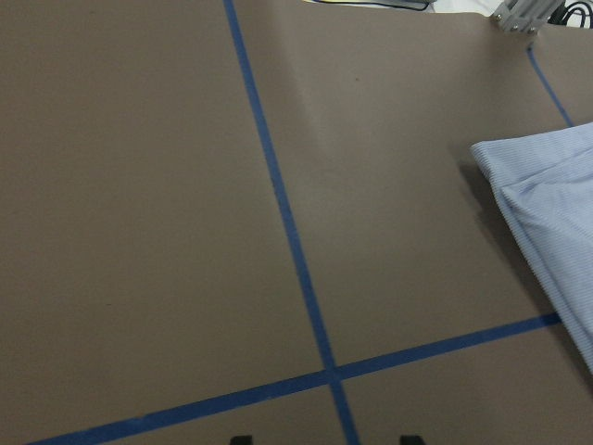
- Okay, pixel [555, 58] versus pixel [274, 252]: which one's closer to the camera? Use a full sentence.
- Of pixel [274, 252] and pixel [555, 58], the one nearer the lens is pixel [274, 252].
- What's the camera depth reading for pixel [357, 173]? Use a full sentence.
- The distance between the lens and pixel [357, 173] is 404 millimetres.
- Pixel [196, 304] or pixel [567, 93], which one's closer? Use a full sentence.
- In this photo, of pixel [567, 93] and pixel [196, 304], the one closer to the camera is pixel [196, 304].
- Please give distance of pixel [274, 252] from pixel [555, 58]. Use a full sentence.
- The 3D distance between pixel [274, 252] and pixel [555, 58] comes to 510 millimetres.
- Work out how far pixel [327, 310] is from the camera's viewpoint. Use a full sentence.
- The camera sees pixel [327, 310] at a depth of 335 millimetres.
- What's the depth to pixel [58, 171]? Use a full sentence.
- Pixel [58, 171] has a depth from the camera of 326 millimetres.
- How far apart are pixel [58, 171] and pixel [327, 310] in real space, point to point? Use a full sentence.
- The vector from pixel [58, 171] to pixel [327, 310] has a length of 230 millimetres.
